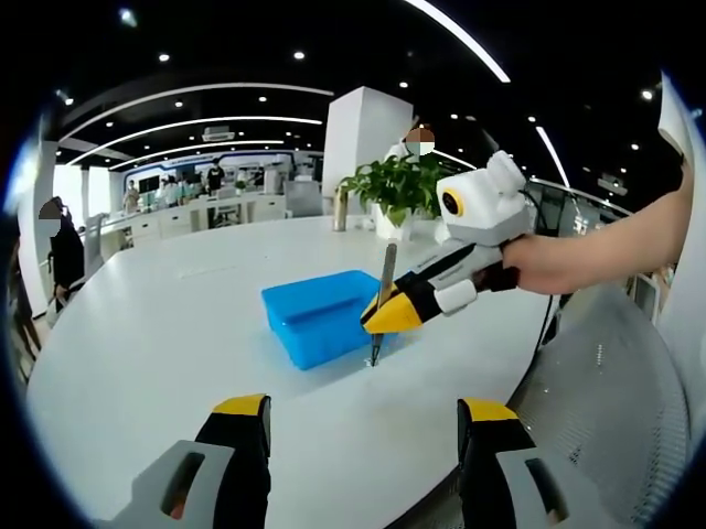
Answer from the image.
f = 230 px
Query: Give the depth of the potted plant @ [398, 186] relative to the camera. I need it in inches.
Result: 25.9 in
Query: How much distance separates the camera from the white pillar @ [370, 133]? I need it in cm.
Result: 261.3 cm
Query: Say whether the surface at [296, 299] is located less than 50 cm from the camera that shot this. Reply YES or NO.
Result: YES
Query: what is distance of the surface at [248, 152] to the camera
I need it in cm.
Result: 395.2 cm
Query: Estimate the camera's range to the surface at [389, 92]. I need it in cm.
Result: 252.8 cm
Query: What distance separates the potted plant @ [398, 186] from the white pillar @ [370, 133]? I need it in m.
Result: 2.605 m
